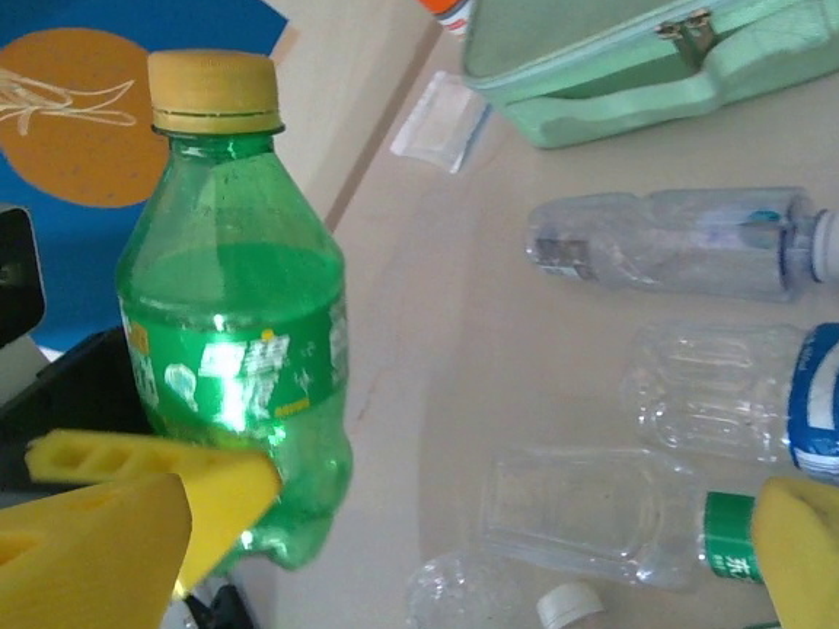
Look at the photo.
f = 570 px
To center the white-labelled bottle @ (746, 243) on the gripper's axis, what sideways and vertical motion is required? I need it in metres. right by 0.127 meters, then down by 0.023 meters
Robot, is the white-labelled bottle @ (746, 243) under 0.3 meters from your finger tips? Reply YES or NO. YES
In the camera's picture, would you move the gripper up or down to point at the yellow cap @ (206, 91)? up
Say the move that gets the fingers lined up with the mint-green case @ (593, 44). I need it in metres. right by 0.070 meters, then up by 0.056 meters
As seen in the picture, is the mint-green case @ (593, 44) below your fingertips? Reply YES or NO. NO
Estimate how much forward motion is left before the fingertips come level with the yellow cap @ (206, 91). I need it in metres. 0.071 meters
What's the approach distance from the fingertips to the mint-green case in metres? 0.285 meters
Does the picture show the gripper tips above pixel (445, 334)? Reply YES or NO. NO
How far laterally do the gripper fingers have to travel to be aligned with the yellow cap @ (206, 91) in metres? left by 0.062 meters
